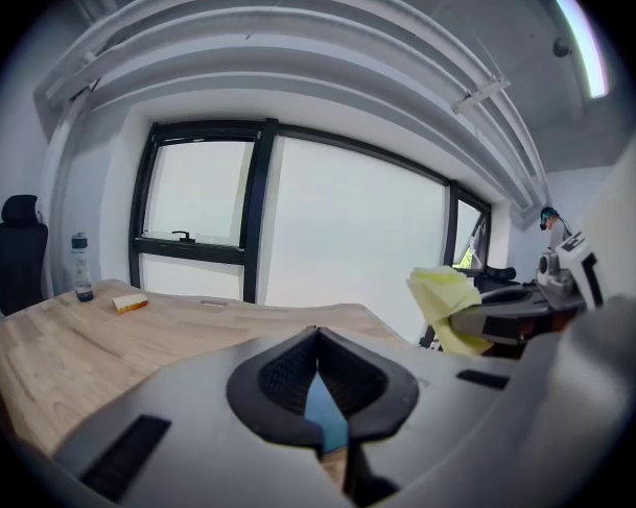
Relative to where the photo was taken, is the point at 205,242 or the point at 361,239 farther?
the point at 361,239

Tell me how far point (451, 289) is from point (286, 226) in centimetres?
96.8

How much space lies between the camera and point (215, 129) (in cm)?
77.1

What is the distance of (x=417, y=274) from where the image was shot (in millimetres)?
174

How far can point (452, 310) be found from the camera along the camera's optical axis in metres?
0.125

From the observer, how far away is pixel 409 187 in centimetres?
115.6

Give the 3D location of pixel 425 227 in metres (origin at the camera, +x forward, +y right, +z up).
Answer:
(1.226, 0.944, 0.225)

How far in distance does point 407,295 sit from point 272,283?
1.138 meters

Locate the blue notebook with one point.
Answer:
[327,415]

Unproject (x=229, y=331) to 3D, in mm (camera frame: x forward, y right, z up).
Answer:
(417, -269, -238)

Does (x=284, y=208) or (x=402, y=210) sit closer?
(x=284, y=208)

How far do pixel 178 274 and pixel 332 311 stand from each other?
1.030 meters

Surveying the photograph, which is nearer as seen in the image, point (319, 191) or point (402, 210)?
point (319, 191)

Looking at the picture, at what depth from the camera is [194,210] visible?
0.866m

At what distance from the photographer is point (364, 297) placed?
118.1 centimetres

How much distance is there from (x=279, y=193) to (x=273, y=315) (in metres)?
0.759

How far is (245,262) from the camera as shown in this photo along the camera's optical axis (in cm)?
87.9

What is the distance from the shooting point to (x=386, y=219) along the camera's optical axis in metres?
1.141
